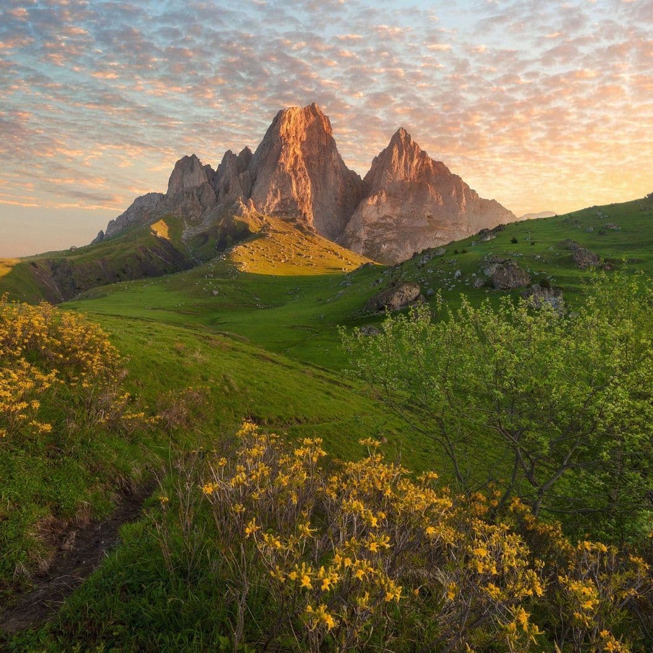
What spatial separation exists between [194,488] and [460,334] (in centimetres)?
1453

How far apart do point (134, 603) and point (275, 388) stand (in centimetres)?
2774

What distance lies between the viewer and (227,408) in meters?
27.1

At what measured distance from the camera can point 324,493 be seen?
8.37 metres

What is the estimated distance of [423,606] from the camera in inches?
283

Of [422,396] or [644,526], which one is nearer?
[644,526]

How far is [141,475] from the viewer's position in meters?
15.6

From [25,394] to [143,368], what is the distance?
11.0 metres

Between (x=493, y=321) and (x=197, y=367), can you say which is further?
(x=197, y=367)

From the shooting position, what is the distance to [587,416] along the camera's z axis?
14734 mm

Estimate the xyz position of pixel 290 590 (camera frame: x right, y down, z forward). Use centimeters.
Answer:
(-57, 421, 569)

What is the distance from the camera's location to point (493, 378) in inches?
618

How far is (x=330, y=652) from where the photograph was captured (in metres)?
6.13

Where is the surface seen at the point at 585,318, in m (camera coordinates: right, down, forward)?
(13.04, -0.39, 17.97)

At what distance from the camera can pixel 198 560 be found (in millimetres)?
8500

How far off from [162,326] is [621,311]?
61.1m

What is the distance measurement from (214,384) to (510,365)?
889 inches

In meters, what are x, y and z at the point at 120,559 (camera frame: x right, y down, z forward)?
(-5.53, 6.24, 9.56)

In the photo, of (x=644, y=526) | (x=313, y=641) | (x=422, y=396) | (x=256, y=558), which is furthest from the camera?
(x=422, y=396)

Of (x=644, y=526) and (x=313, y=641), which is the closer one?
(x=313, y=641)

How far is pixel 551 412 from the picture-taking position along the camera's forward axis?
51.3 feet

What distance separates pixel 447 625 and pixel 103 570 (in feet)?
28.1

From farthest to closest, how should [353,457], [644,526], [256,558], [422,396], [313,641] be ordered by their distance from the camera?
[353,457] → [422,396] → [644,526] → [256,558] → [313,641]
